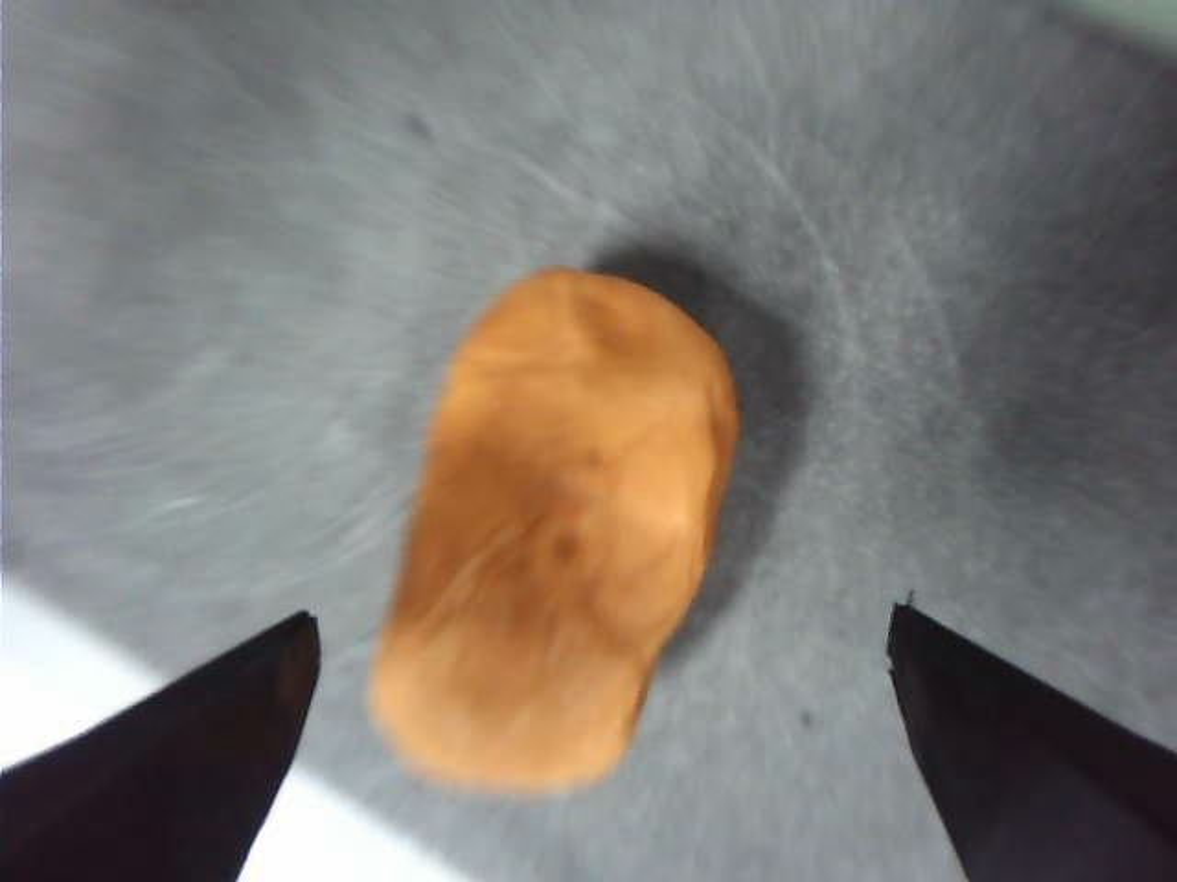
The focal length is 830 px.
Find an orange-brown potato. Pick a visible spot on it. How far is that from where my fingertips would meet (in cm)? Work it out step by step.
Where the fingertips would meet: at (609, 637), depth: about 12.3 cm
Orange-brown potato: at (585, 421), depth: about 12.4 cm
Ahead = object depth - fingertip depth = 12.4 - 12.3 = 0.1 cm
Right of the fingertips: about -0.4 cm
Down from the fingertips: about -3.2 cm
Straight-line distance = sqrt(ahead^2 + right^2 + down^2) = sqrt(0.1^2 + (-0.4)^2 + (-3.2)^2) = 3.2 cm
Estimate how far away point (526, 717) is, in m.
0.125
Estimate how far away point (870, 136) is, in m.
0.159
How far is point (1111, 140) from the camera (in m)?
0.152
